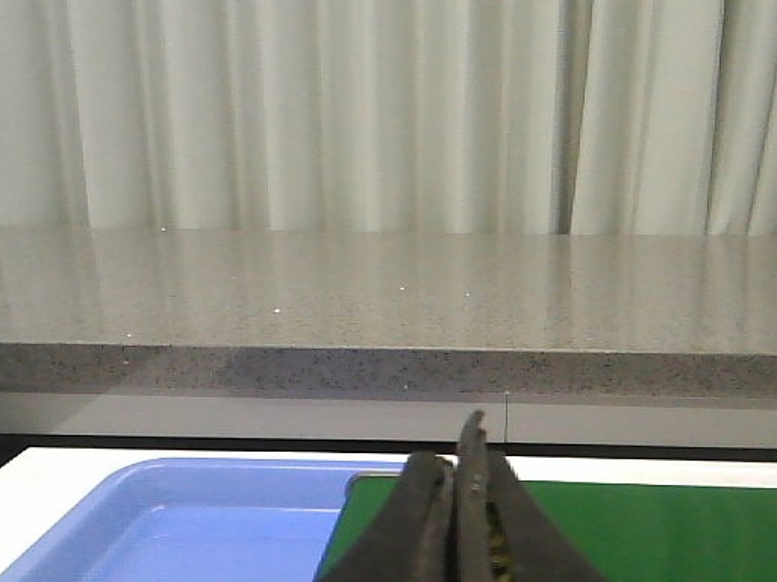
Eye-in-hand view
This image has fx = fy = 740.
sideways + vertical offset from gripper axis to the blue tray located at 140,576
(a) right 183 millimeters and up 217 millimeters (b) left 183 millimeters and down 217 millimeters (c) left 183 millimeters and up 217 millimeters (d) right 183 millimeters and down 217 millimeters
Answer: b
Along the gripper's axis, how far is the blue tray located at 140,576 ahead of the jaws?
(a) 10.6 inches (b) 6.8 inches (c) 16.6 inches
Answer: a
